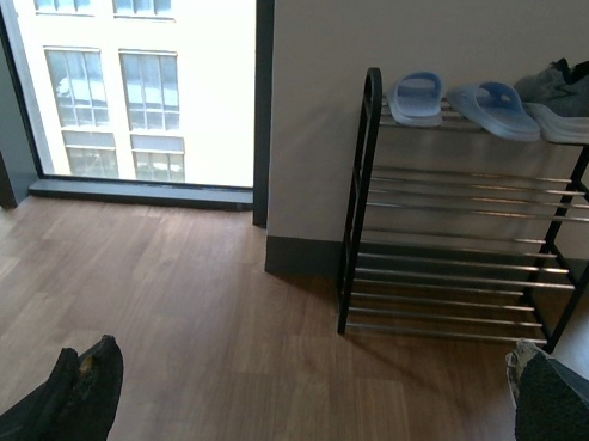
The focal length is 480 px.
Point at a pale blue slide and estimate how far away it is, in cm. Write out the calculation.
Position in the image: (490, 103)
Edge pixels: (484, 128), (510, 87)
Size in pixels = √((510 − 484)² + (128 − 87)²) = 49 px
Physical size ≈ 8.2 cm
Distance from the camera = focal length × physical size ÷ size in pixels = 480 × 8.2 ÷ 49 = 80.3 cm
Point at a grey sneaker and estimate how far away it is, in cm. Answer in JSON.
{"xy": [562, 97], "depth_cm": 75.9}
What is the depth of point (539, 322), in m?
1.014
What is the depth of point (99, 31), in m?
1.502
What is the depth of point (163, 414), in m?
0.841
